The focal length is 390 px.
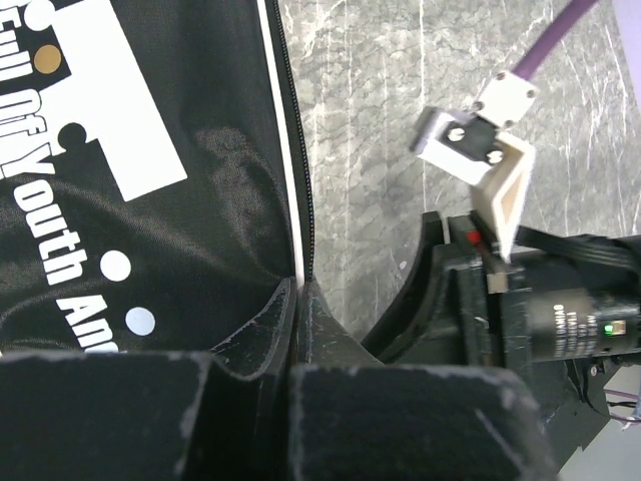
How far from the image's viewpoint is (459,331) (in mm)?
177

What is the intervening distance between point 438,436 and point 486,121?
16.0cm

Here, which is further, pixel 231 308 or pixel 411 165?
pixel 411 165

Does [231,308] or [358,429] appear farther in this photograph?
[231,308]

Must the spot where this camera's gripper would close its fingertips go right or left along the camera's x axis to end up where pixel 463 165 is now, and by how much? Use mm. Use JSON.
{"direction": "right", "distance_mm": 69}

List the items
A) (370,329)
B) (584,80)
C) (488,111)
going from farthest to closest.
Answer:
(584,80) → (370,329) → (488,111)

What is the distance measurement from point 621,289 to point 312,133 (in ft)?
0.645

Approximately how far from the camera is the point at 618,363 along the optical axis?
1.417 ft

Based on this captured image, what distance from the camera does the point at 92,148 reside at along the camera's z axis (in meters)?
0.169

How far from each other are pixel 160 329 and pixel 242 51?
0.130 m

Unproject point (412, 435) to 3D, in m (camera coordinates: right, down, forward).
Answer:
(0.007, 0.015, 0.030)

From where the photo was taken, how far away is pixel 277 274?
178 millimetres

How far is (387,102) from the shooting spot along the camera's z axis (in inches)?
12.22

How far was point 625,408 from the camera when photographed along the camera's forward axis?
45.2cm

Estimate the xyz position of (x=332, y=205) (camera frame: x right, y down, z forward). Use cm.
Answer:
(0.9, -2.6, 27.5)

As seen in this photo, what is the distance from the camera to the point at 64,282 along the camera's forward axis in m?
0.170

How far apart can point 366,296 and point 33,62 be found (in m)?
0.227

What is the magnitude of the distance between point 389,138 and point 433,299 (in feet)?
0.554

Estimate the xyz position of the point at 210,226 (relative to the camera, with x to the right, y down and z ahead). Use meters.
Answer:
(-0.049, -0.007, 0.177)

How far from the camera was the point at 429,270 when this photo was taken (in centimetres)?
22.2

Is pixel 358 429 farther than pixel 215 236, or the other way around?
pixel 215 236

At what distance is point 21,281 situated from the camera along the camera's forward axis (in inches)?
6.61

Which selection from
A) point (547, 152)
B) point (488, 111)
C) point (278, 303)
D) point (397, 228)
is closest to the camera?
point (278, 303)

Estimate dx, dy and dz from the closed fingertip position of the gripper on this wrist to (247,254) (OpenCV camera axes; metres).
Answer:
(-0.026, -0.013, 0.029)

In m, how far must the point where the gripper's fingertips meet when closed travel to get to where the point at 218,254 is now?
0.050

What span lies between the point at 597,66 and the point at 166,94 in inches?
22.31

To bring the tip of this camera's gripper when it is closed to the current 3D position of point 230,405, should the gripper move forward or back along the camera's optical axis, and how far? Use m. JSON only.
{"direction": "back", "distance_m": 0.106}
